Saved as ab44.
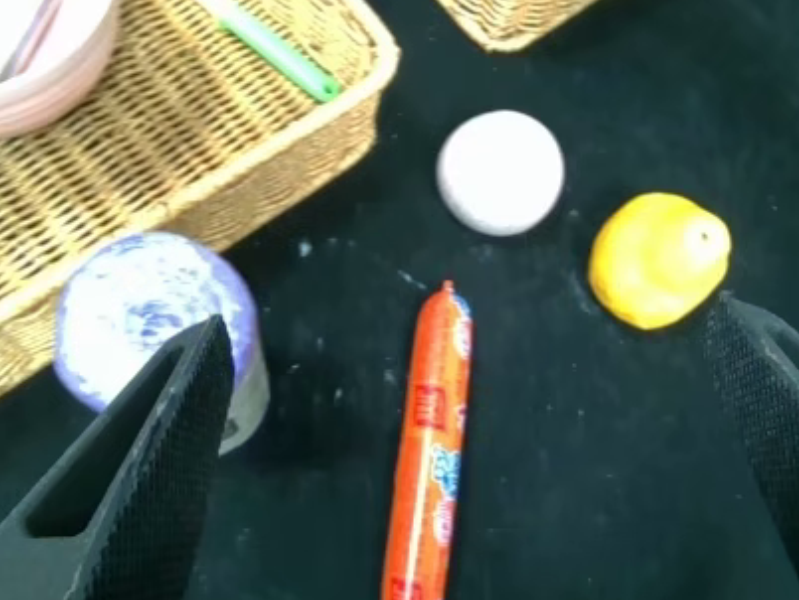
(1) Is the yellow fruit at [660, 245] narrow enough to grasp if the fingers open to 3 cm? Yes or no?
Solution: no
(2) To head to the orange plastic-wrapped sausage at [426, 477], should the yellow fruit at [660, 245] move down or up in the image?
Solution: down
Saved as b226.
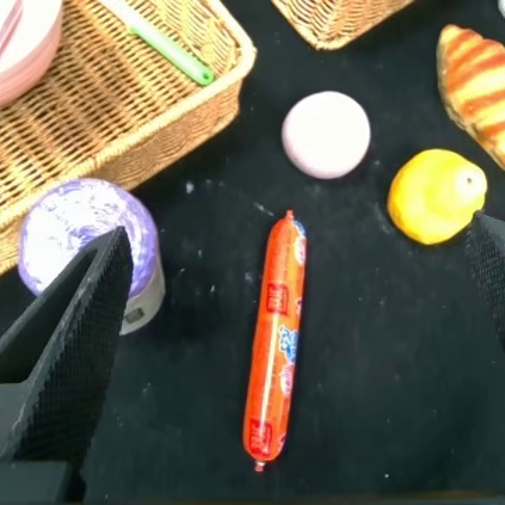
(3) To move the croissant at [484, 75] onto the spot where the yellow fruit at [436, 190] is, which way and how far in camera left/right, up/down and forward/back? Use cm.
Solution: left: 6.4 cm, then down: 10.6 cm, then back: 5.9 cm
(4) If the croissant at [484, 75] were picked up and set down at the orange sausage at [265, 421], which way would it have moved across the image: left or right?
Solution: left
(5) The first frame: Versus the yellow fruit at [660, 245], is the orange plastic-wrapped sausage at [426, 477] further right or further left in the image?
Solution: left
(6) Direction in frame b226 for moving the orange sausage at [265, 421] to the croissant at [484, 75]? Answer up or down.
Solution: up
